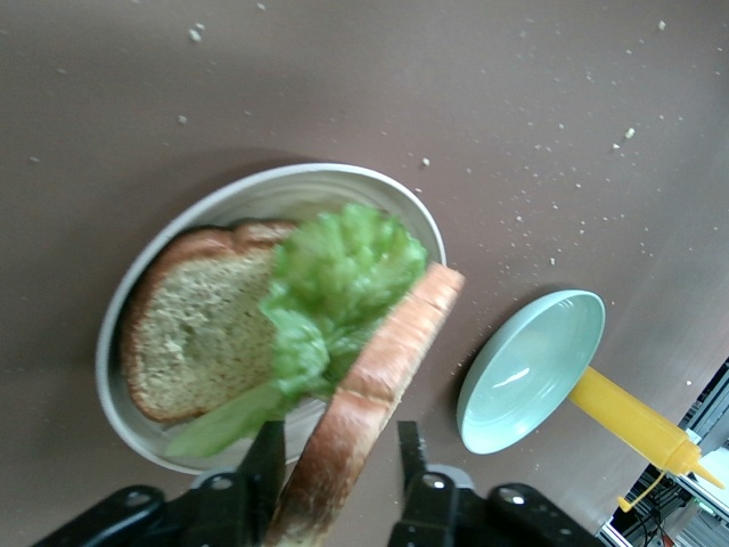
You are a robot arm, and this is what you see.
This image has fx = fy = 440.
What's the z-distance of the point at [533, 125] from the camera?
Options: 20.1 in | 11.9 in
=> 11.9 in
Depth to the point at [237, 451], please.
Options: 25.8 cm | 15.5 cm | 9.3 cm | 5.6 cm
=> 25.8 cm
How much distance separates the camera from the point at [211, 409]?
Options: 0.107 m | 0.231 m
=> 0.231 m
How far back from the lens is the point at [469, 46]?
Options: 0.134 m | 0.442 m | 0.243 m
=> 0.243 m
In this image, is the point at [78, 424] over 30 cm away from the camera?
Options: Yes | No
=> No
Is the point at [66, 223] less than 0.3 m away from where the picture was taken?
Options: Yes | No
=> Yes
